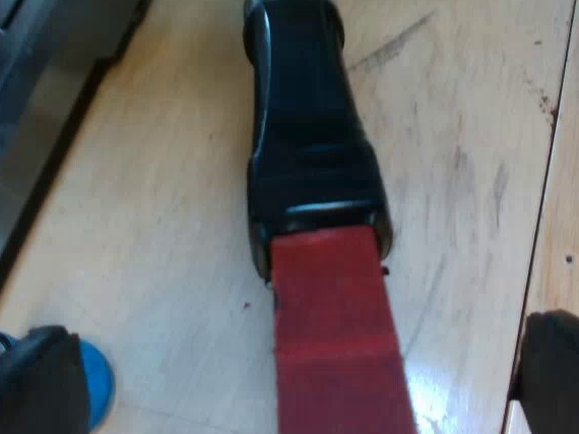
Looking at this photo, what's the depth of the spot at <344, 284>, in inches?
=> 4.0 in
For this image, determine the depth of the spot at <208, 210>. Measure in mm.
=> 322 mm
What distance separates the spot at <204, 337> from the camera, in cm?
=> 29.3 cm
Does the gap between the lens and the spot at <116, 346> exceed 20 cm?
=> Yes
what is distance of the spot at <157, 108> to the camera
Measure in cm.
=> 35.4 cm
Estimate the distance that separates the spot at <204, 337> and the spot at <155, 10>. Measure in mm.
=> 212 mm
